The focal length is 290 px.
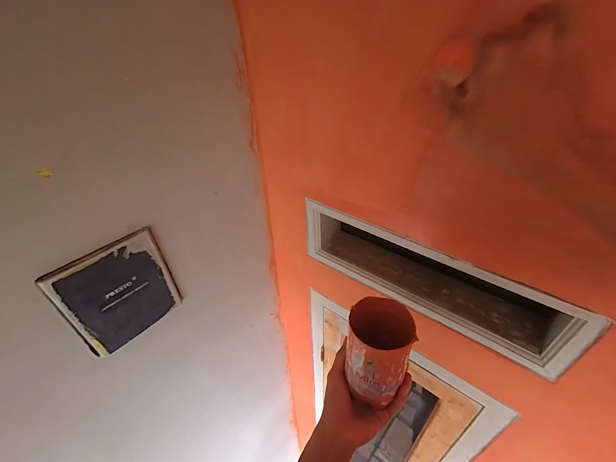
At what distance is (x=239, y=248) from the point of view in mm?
649

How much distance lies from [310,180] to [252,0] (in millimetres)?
292

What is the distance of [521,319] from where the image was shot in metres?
0.48

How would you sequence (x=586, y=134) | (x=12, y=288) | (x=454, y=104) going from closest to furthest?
1. (x=586, y=134)
2. (x=454, y=104)
3. (x=12, y=288)

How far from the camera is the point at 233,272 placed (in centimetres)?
65.7

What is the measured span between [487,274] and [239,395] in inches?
33.86

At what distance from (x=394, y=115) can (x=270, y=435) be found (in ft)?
4.24

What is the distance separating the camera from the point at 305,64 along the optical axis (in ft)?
1.43

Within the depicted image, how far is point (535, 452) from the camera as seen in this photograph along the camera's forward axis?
121.0cm

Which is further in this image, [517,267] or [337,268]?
[337,268]

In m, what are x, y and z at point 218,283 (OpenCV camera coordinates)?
(-0.196, 0.116, 0.634)

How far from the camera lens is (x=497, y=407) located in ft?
1.79

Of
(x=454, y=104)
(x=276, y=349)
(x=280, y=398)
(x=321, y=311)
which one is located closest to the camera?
(x=454, y=104)

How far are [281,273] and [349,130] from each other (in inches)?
32.73

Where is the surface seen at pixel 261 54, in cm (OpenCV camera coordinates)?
(-7.6, -28.8, 47.2)

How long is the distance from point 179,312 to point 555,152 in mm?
603

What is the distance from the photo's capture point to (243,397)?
971mm

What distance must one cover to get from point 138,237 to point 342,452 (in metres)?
0.42

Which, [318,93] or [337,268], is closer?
[318,93]

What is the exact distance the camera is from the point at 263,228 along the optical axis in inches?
27.10

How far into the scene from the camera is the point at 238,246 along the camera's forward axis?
2.103 ft

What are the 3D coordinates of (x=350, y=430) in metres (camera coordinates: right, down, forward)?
(0.057, 0.268, 0.387)

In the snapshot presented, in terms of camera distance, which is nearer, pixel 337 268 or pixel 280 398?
pixel 337 268
